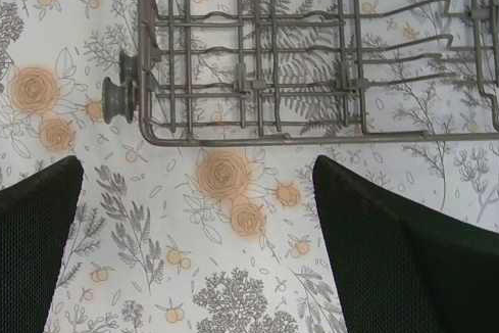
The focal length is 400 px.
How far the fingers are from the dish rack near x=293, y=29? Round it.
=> 22 cm
